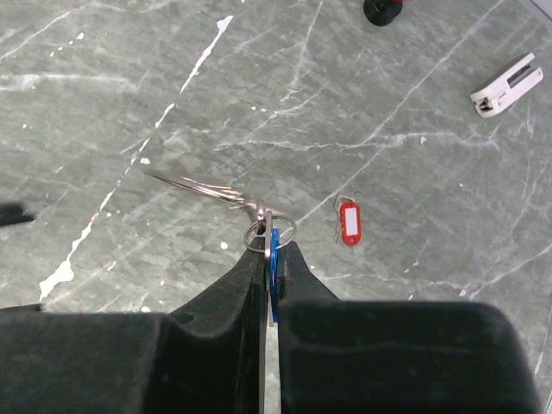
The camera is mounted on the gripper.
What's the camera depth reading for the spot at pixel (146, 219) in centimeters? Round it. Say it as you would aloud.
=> thirty-seven centimetres
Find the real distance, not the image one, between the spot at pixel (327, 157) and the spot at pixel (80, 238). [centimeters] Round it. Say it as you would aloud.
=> twenty-six centimetres
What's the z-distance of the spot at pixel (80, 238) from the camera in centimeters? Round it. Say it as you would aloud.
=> thirty-six centimetres
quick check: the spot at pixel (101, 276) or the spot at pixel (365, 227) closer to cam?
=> the spot at pixel (101, 276)
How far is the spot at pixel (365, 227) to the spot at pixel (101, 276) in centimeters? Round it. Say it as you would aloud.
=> twenty-eight centimetres
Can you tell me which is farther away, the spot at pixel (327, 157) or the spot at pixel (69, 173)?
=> the spot at pixel (327, 157)
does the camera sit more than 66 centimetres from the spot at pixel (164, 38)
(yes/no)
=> no
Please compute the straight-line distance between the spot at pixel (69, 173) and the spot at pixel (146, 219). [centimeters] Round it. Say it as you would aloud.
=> eight centimetres
